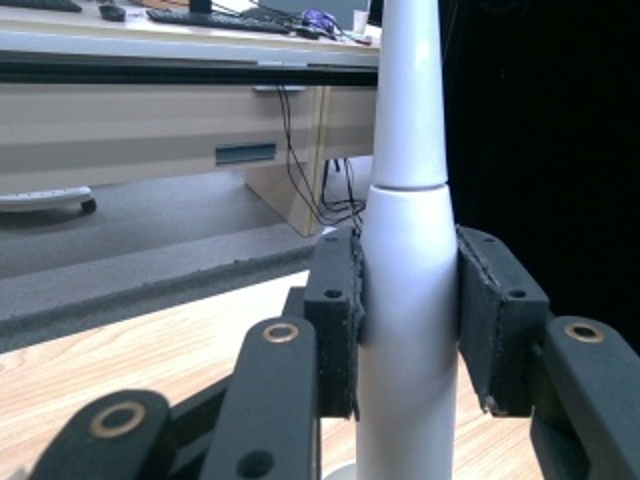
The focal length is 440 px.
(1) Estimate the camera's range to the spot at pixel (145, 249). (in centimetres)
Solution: Approximately 160.9 centimetres
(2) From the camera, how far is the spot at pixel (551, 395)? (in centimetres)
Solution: Approximately 6.7 centimetres
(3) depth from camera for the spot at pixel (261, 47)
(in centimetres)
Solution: Approximately 107.8 centimetres
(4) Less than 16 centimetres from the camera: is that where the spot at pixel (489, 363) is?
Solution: Yes
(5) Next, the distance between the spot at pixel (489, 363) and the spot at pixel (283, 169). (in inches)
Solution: Approximately 68.8 inches
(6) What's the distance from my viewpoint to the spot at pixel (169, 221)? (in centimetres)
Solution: Approximately 178.9 centimetres
